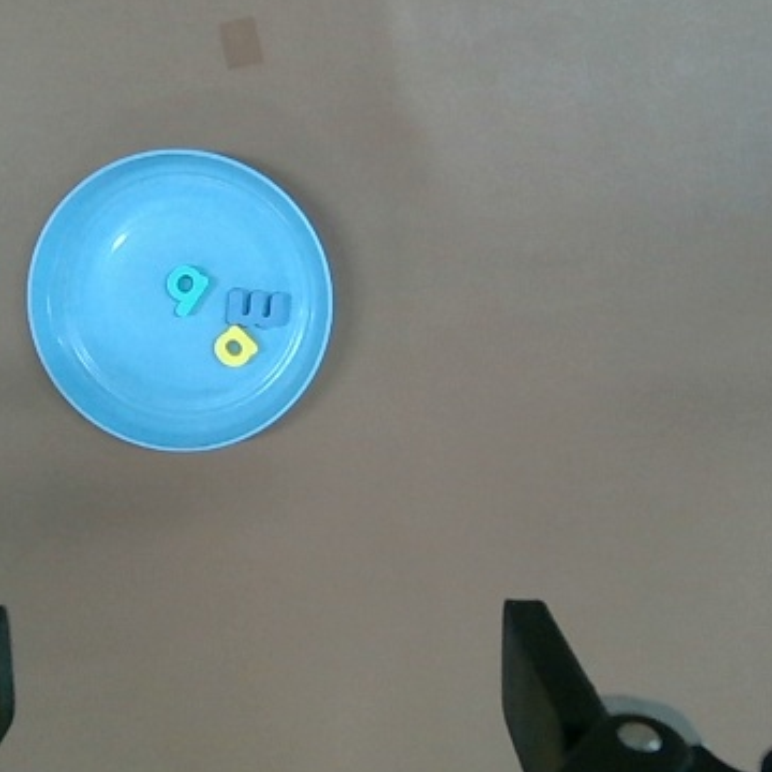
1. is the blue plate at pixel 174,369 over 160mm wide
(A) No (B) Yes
(B) Yes
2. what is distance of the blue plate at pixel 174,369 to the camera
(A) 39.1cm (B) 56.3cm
(B) 56.3cm
